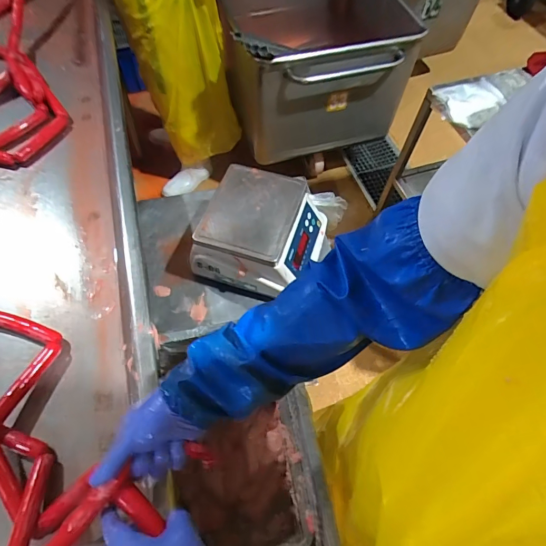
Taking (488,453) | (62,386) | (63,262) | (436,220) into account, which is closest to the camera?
(488,453)

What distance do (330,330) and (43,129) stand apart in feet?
2.602

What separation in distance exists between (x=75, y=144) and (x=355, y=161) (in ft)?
4.718

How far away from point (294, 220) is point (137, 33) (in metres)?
0.953

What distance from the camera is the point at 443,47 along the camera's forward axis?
7.001ft

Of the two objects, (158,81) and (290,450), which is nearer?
(290,450)

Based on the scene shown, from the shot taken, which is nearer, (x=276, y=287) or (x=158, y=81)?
(x=276, y=287)

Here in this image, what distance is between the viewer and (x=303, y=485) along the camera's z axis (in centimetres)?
70.8

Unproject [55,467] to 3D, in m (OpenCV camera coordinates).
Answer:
(-0.297, 0.265, 0.526)

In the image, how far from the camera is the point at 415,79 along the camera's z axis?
2353 millimetres

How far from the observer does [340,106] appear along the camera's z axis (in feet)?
4.903

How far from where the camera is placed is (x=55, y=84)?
2.992 feet

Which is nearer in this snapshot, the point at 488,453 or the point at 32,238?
the point at 488,453

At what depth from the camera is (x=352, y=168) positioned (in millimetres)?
1931

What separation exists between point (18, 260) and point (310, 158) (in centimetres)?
138.0

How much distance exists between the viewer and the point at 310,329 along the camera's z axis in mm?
417

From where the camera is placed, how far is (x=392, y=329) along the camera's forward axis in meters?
0.395

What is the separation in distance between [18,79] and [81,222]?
1.334 feet

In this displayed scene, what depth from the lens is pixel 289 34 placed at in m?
1.781

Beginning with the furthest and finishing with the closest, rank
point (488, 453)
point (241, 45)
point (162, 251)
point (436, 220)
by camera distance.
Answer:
point (241, 45) → point (162, 251) → point (436, 220) → point (488, 453)

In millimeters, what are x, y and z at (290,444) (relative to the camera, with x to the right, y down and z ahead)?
(33, 322, 723)

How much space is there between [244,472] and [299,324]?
51.4 cm

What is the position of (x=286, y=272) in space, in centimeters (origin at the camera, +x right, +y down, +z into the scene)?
(2.7, -0.1, 75.1)
